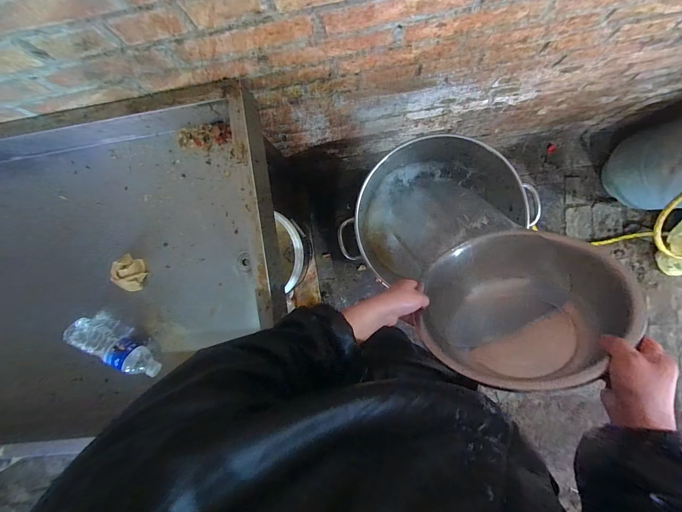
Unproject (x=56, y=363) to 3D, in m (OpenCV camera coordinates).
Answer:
(-0.673, 0.255, 0.746)

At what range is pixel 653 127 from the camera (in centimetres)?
120.9

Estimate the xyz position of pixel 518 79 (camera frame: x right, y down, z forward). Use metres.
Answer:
(0.441, -0.439, 0.783)

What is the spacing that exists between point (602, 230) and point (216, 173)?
1.57 metres

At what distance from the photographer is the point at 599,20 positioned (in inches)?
22.70

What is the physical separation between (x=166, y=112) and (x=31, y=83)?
0.21m

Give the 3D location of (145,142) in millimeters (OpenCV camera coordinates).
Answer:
(-454, -262, 731)

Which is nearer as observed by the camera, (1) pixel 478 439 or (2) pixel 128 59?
(1) pixel 478 439

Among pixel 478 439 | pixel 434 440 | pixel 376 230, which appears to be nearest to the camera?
pixel 434 440

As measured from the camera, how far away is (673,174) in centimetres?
98.8

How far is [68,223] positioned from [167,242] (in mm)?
312

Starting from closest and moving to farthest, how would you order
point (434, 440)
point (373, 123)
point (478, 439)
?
1. point (434, 440)
2. point (478, 439)
3. point (373, 123)

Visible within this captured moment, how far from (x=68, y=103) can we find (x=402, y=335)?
881mm

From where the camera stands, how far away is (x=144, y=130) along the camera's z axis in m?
0.70

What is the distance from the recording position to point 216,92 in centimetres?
61.1

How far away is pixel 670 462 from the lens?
12.94 inches

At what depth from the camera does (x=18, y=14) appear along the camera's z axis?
41.6 cm

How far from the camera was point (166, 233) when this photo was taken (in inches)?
29.97

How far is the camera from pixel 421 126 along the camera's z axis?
103.1 cm

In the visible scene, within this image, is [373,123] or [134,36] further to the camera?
[373,123]

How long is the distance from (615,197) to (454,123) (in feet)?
2.82

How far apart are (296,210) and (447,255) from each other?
2.697 feet
